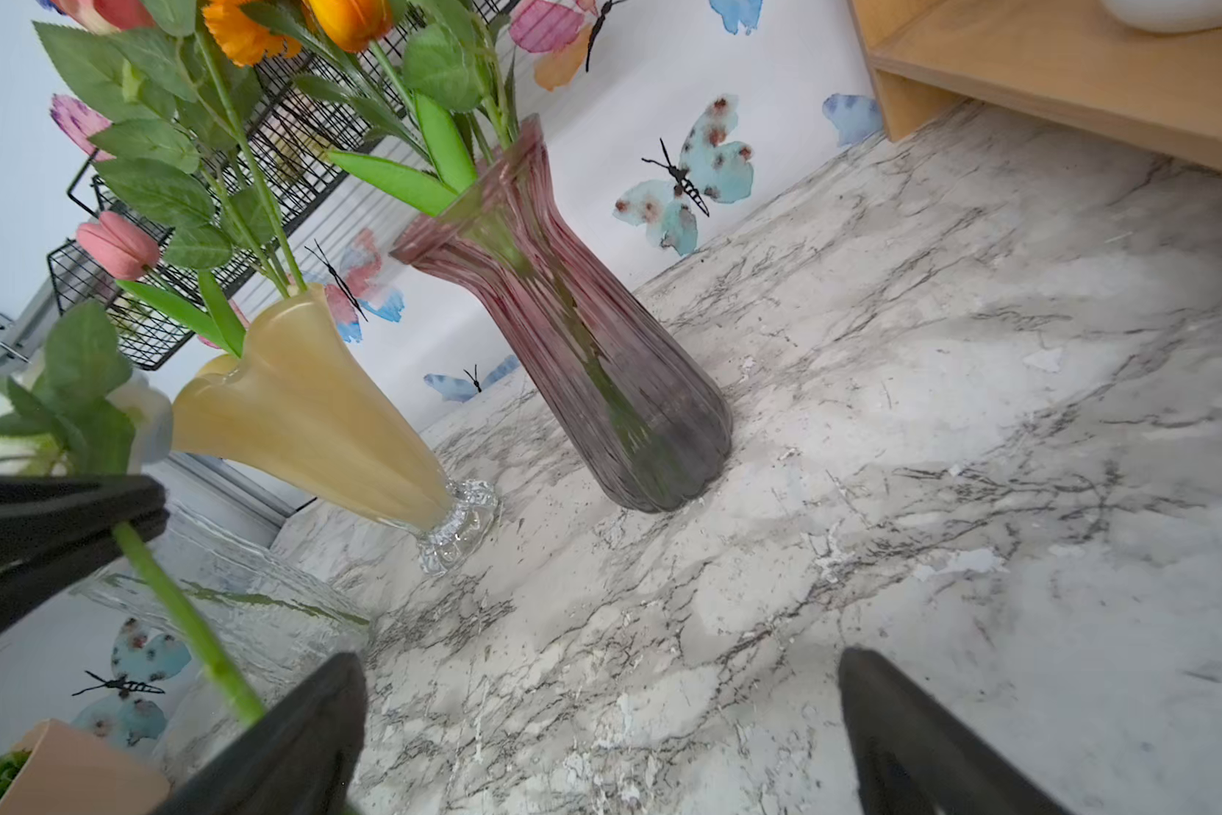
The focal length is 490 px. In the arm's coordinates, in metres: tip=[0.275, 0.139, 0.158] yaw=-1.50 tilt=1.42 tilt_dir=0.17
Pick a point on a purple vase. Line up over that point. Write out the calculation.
Purple vase: at (638, 404)
Spot straight below the gripper: below the picture
Error right in the picture ≈ -0.019 m
Error up in the picture ≈ 0.177 m
Picture right, in the arm's axes = (cos(yaw), sin(yaw)) = (cos(-1.50), sin(-1.50)) = (0.071, -0.997)
Picture up, in the arm's axes = (-sin(yaw), cos(yaw)) = (0.997, 0.071)
Move = error right × picture right + error up × picture up = -0.019 × (0.071, -0.997) + 0.177 × (0.997, 0.071) = (0.175, 0.032) m
New position = tip + move = (0.275, 0.139) + (0.175, 0.032) = (0.450, 0.171) m
Length of the move = √(0.175² + 0.032²) = 0.178 m
Lined up before moving (within 0.02 m)? 0.178 ≥ 0.02, so no
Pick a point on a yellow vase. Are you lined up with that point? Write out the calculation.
Yellow vase: at (285, 407)
Spot straight below the gripper: below the picture
Error right in the picture ≈ -0.217 m
Error up in the picture ≈ 0.207 m
Picture right, in the arm's axes = (cos(yaw), sin(yaw)) = (cos(-1.50), sin(-1.50)) = (0.071, -0.997)
Picture up, in the arm's axes = (-sin(yaw), cos(yaw)) = (0.997, 0.071)
Move = error right × picture right + error up × picture up = -0.217 × (0.071, -0.997) + 0.207 × (0.997, 0.071) = (0.191, 0.231) m
New position = tip + move = (0.275, 0.139) + (0.191, 0.231) = (0.466, 0.370) m
Length of the move = √(0.191² + 0.231²) = 0.300 m
Lined up (within 0.02 m)? 0.300 ≥ 0.02, so no
